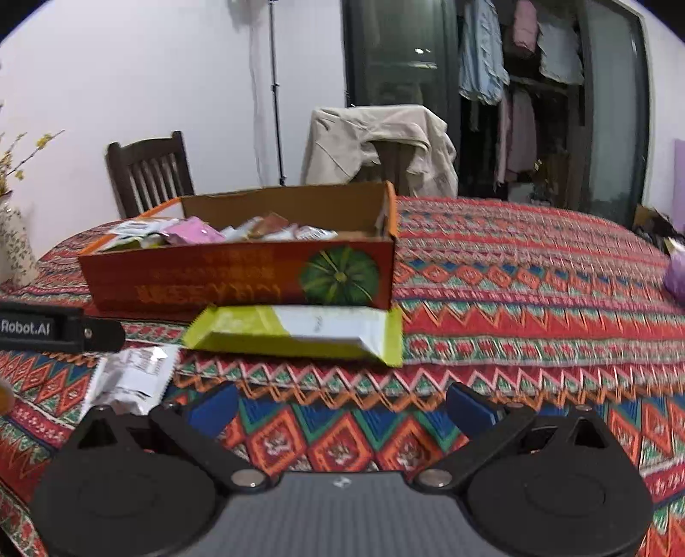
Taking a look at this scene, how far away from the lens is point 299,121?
158.1 cm

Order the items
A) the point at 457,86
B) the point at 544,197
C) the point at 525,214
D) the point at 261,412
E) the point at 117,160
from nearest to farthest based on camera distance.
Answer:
the point at 261,412
the point at 525,214
the point at 117,160
the point at 457,86
the point at 544,197

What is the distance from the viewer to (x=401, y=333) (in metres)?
0.23

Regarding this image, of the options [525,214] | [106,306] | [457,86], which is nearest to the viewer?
[106,306]

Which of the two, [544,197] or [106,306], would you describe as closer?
[106,306]

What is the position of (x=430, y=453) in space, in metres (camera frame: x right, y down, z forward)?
(0.045, 0.074, 0.148)

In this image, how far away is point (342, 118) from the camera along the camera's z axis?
3.249ft

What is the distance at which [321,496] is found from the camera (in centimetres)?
5.1

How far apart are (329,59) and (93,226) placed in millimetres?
1549

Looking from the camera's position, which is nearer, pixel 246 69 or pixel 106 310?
pixel 106 310

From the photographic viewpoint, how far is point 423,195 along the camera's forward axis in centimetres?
107.0

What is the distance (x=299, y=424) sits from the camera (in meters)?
0.17

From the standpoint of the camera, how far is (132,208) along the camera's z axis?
2.602ft

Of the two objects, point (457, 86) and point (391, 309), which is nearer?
point (391, 309)

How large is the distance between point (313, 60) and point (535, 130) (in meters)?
2.49

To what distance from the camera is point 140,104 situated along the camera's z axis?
75.4 cm

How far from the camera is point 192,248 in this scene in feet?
0.74

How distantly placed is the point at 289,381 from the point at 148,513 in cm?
16.0

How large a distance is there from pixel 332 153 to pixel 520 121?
259.2 centimetres

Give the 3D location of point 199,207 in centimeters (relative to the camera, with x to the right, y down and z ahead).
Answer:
(-22.3, -15.9, 44.0)

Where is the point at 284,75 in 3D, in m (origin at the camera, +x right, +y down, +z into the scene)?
(-0.326, -1.319, 1.414)

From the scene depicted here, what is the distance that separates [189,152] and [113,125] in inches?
17.27

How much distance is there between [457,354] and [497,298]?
9.7cm
